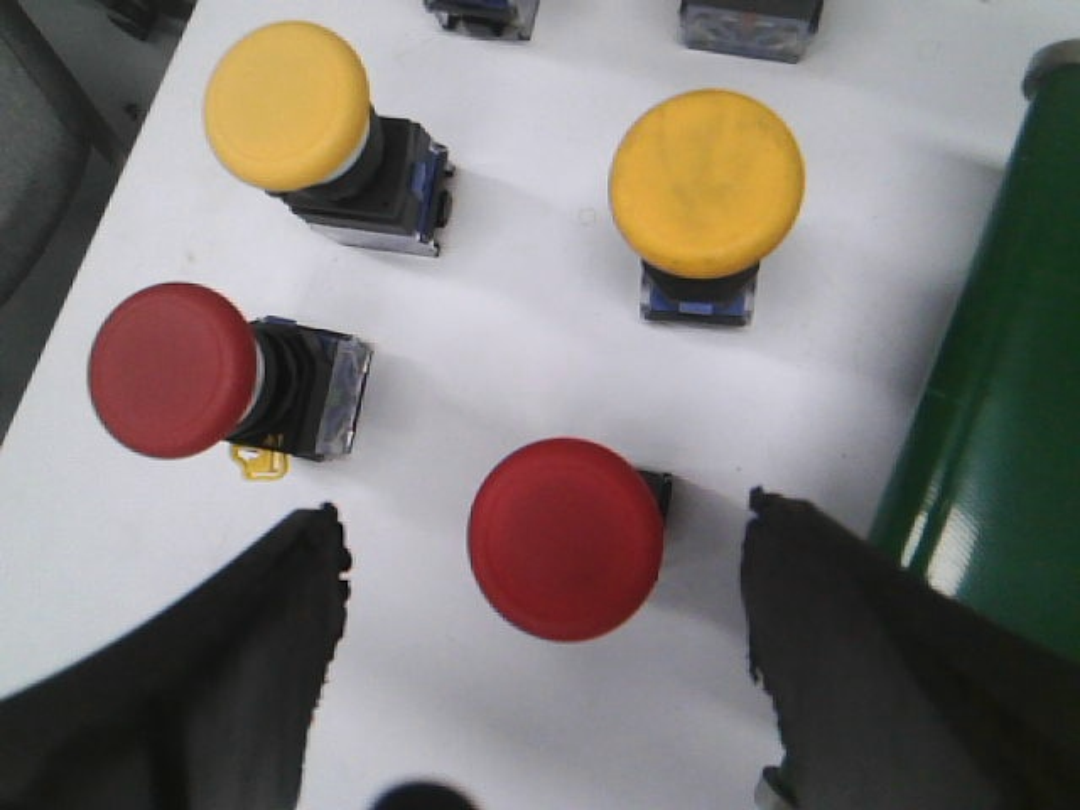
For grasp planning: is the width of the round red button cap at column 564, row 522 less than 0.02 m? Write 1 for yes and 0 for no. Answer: 0
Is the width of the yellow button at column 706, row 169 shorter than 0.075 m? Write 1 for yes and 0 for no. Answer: 1
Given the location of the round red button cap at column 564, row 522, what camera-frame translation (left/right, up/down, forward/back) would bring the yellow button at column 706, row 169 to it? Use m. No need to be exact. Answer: Left: 0.03 m, down: 0.07 m, back: 0.00 m.
